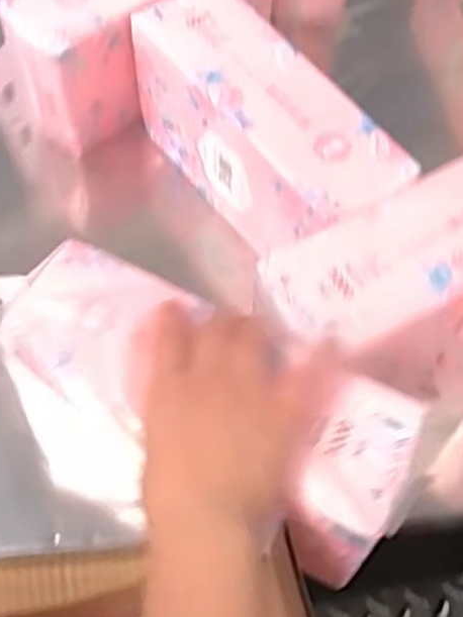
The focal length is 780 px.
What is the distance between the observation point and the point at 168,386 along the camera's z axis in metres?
0.427

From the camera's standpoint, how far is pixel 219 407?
1.330 ft

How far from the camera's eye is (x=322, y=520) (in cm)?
43.4

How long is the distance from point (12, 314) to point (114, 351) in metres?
0.071

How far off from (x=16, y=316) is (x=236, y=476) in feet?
0.615

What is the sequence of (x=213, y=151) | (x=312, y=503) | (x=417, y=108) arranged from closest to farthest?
(x=312, y=503), (x=213, y=151), (x=417, y=108)

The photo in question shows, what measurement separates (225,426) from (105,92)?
388 millimetres

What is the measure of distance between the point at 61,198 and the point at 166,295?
315 mm

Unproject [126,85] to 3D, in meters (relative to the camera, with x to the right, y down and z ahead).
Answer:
(-0.093, -0.198, 0.682)

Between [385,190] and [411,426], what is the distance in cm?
17.3

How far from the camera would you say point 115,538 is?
542mm

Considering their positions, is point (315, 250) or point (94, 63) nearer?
point (315, 250)

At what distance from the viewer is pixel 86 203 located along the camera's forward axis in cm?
76.7

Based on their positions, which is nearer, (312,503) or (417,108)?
(312,503)

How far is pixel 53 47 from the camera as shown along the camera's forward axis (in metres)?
0.596

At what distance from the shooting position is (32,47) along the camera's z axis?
23.59 inches

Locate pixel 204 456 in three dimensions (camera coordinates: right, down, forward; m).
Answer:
(-0.013, 0.072, 0.387)

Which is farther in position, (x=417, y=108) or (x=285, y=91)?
(x=417, y=108)

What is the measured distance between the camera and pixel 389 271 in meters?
0.504

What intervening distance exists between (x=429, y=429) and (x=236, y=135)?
26.4 cm

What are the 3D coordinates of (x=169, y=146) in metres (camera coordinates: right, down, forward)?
(-0.055, -0.145, 0.690)

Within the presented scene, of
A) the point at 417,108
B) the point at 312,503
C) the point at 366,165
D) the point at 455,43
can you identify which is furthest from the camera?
the point at 417,108

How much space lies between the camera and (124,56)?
65.5 cm
